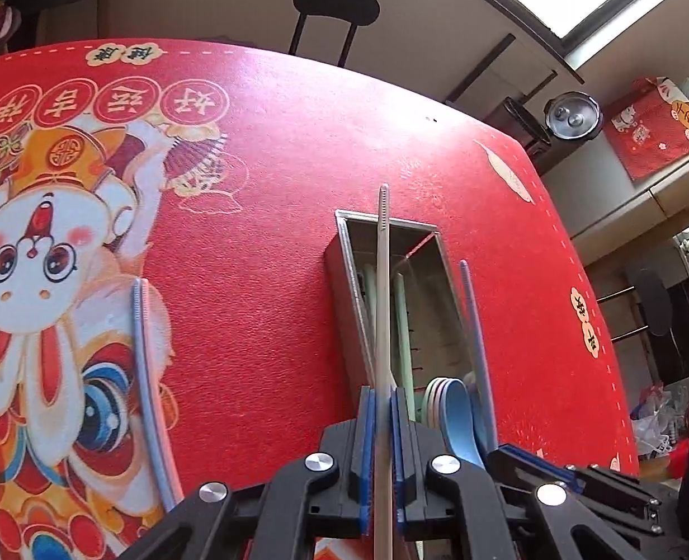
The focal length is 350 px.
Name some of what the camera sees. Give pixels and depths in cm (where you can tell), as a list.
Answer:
- steel utensil tray (342,282): 23.7 cm
- black stool (335,2)
- pressure cooker (572,118): 115.2 cm
- red printed mat (272,187): 28.0 cm
- grey-blue chopstick (146,383): 17.2 cm
- beige chopstick (383,282)

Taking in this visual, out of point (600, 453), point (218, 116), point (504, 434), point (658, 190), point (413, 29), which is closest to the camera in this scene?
point (504, 434)

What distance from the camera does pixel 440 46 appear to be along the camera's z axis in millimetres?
1063

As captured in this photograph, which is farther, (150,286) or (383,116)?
(383,116)

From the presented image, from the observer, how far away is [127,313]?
186 millimetres

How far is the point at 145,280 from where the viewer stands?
19.7 centimetres

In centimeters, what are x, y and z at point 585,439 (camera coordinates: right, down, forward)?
(29.8, 19.6, 31.9)

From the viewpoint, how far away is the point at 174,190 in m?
0.24

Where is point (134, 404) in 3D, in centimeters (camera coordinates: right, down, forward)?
(-12.5, 6.8, 16.5)

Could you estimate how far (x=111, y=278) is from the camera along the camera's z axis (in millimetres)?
190

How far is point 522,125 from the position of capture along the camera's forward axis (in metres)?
1.08

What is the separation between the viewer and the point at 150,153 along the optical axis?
0.24 m

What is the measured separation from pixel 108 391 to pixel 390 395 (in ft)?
0.54

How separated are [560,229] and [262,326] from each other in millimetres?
542

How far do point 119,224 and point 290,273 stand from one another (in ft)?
0.44

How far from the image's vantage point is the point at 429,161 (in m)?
0.41

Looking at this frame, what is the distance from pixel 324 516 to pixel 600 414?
48.2 centimetres

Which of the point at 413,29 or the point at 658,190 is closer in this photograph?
the point at 413,29
